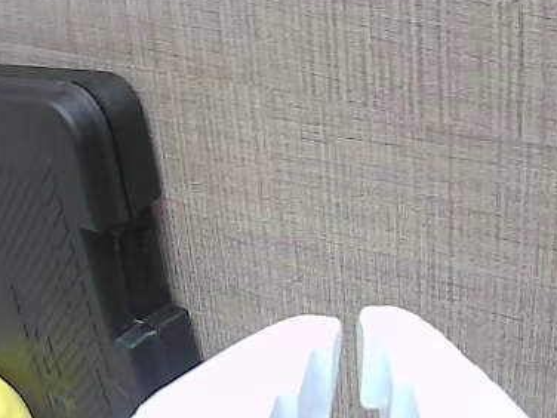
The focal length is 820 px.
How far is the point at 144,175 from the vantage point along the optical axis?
6.71 inches

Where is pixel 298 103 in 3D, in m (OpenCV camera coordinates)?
(0.004, -0.019, 0.149)

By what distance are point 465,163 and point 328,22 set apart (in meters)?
0.03

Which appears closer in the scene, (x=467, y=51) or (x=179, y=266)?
(x=467, y=51)

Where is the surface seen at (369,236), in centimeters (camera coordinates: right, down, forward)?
(1.7, 0.5, 15.3)

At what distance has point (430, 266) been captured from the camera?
0.15 m

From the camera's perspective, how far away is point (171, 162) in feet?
0.57

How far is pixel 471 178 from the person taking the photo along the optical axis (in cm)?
13.5

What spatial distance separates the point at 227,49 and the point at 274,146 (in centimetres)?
2.1

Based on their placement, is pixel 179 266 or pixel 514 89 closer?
pixel 514 89

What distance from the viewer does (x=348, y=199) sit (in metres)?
0.15

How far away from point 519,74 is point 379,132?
2.9cm

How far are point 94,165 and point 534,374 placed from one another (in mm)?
96

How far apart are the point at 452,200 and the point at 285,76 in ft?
0.12

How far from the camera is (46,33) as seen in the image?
179 millimetres

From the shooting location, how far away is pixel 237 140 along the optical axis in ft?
0.53

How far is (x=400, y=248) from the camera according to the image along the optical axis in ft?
0.49

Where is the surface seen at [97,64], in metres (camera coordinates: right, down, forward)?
(-0.040, -0.031, 0.173)

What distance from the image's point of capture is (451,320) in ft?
0.49
